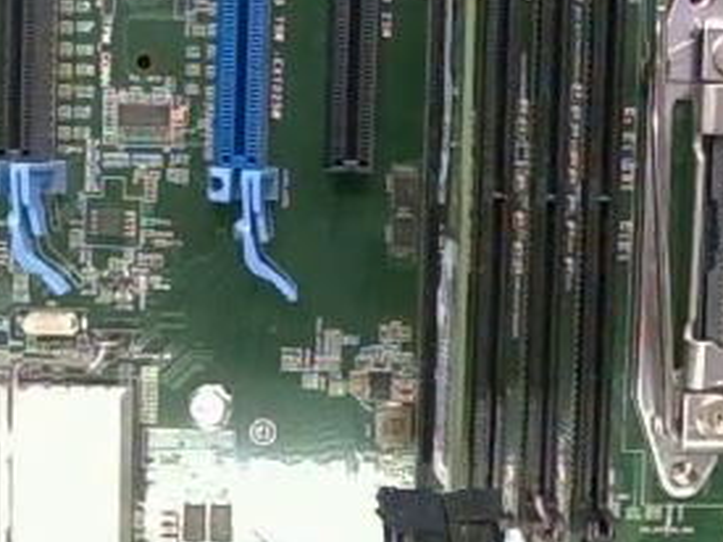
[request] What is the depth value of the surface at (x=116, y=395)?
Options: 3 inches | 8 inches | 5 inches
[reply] 8 inches
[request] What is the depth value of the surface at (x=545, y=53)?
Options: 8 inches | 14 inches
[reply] 8 inches
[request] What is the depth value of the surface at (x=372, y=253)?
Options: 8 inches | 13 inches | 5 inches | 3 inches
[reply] 8 inches
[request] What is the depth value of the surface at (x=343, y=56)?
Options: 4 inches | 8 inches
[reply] 8 inches
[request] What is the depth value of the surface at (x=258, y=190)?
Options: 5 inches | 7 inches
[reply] 7 inches
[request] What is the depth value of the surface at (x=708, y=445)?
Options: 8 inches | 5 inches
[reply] 8 inches
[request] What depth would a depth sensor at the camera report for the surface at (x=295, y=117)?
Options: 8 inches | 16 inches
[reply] 8 inches
